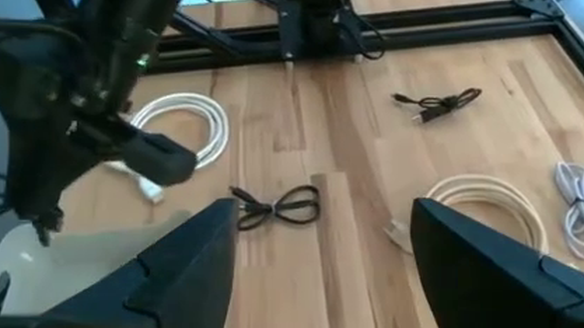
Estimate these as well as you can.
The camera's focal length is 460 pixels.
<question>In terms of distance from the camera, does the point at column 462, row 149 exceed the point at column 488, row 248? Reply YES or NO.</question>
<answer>YES</answer>
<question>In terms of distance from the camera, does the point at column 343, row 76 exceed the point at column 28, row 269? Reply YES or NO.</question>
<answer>YES</answer>
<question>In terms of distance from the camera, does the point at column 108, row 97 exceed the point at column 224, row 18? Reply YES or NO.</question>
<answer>NO</answer>
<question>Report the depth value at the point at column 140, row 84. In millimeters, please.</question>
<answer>Looking through the camera, the point at column 140, row 84 is about 703 millimeters away.</answer>
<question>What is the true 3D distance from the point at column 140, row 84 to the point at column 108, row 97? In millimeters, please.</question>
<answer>As the crow flies, the point at column 140, row 84 to the point at column 108, row 97 is 445 millimeters.</answer>
